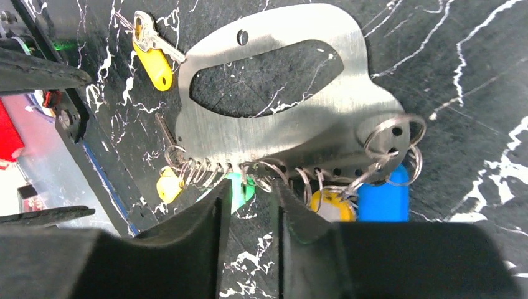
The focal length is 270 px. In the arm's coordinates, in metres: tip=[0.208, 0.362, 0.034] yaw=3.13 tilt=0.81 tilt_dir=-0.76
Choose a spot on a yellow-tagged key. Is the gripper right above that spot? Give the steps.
Yellow-tagged key: at (169, 186)
Spot straight below the gripper: (261, 177)
Gap right in the image ≈ -0.104 m
Gap up in the image ≈ -0.040 m
Image right, in the arm's axes = (cos(yaw), sin(yaw)) = (cos(3.13), sin(3.13)) = (-1.000, 0.012)
Image up, in the arm's axes = (-sin(yaw), cos(yaw)) = (-0.012, -1.000)
Move = gap right × image right + gap up × image up = -0.104 × (-1.000, 0.012) + (-0.040) × (-0.012, -1.000) = (0.104, 0.039) m
Goal = tip + move = (0.208, 0.362) + (0.104, 0.039) = (0.312, 0.401) m
Length of the move = √(0.104² + 0.039²) = 0.111 m
Lined up (within 0.02 m)? 0.111 ≥ 0.02, so no
